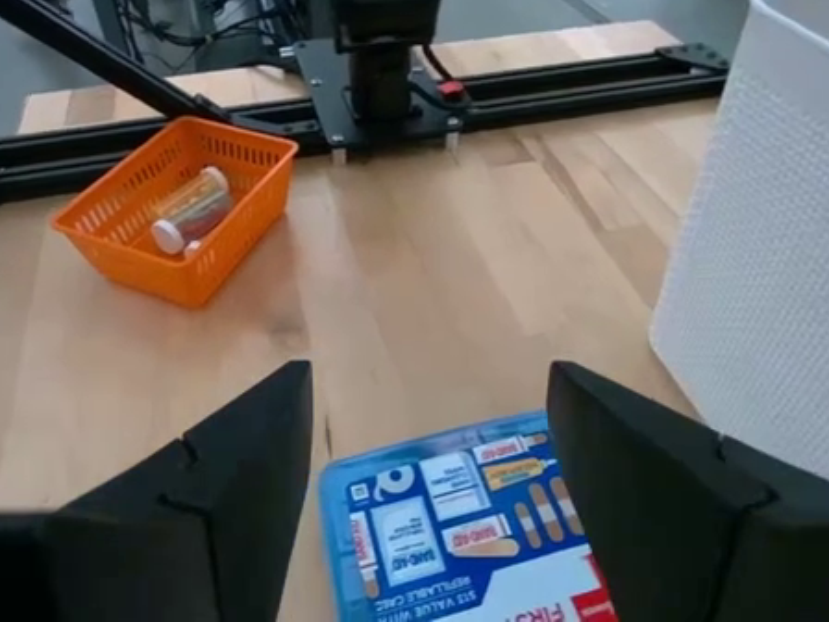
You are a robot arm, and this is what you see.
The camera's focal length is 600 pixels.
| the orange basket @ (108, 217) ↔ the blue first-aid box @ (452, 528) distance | 33 cm |
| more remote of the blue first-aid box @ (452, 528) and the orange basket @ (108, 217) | the orange basket |
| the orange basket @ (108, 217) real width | 15 cm |
